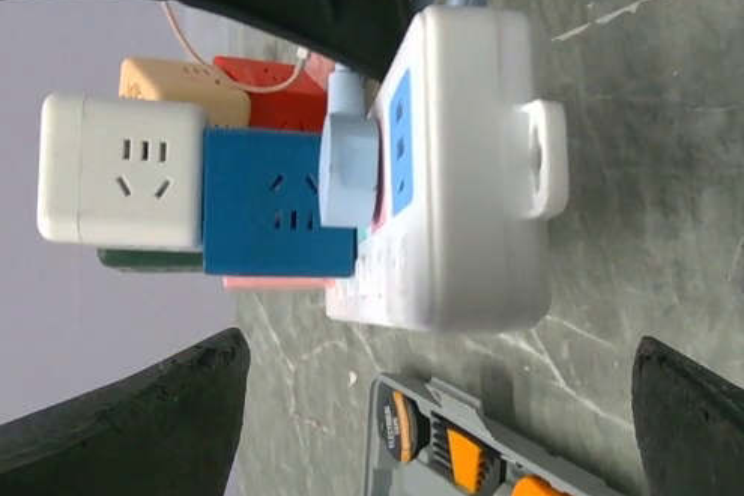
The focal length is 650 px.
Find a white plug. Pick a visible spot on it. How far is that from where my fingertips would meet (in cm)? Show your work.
Where the fingertips would meet: pixel (439, 349), depth ≈ 14.9 cm
White plug: pixel (119, 145), depth ≈ 25.1 cm
Ahead = object depth - fingertip depth = 25.1 - 14.9 = 10.2 cm
Right of the fingertips ≈ -12.9 cm
Down from the fingertips ≈ -6.7 cm
Distance = sqrt(ahead^2 + right^2 + down^2) = sqrt(10.2^2 + (-12.9)^2 + (-6.7)^2) = 17.8 cm
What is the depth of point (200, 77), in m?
0.380
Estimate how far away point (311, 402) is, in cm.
53.3
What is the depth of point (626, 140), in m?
0.272
